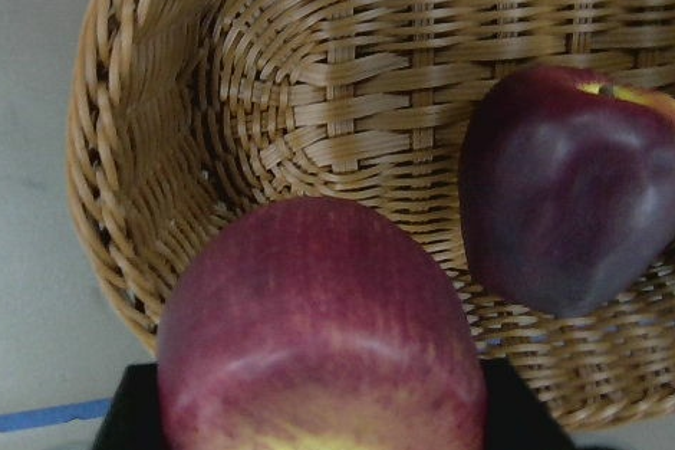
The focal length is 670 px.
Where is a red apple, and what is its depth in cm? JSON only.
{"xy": [318, 364], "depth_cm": 12.2}
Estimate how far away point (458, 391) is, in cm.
12.6
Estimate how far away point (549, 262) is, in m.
0.222
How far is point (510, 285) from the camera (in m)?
0.233
